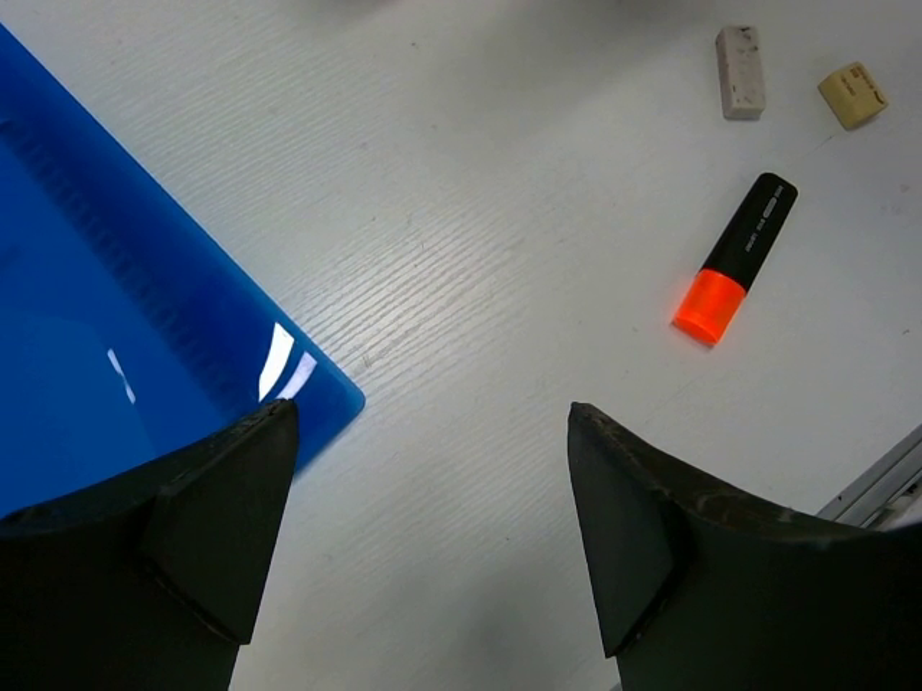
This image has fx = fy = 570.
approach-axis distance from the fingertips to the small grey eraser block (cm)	26.7
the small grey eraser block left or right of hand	right
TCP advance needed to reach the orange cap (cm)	12.8
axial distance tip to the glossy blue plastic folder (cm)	9.3
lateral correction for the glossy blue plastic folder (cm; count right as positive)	-14.5
